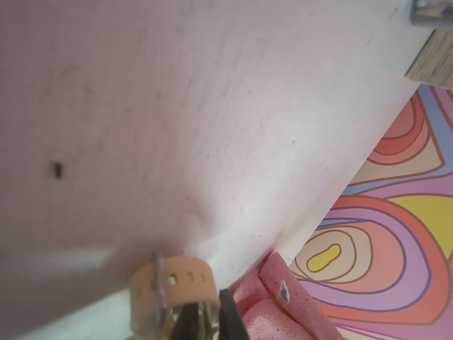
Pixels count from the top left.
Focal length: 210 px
The distance from the camera to the smooth cream plastic-looking watch strap comes out to three inches.
You point straight at the smooth cream plastic-looking watch strap after moving zero inches to the left and one inch up.
